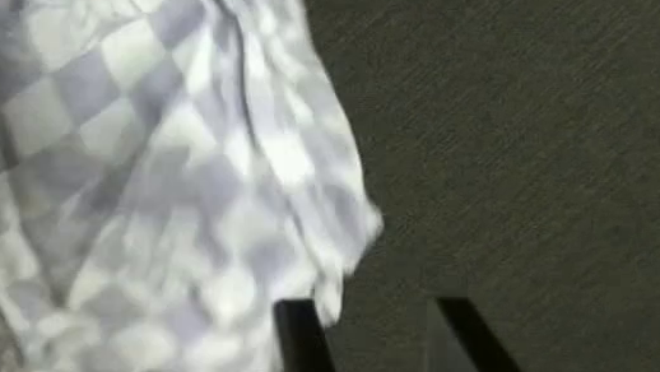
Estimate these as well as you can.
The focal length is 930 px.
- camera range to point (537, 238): 1.32 m
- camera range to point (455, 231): 1.28 m
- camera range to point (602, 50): 1.25 m
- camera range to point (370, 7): 1.15 m
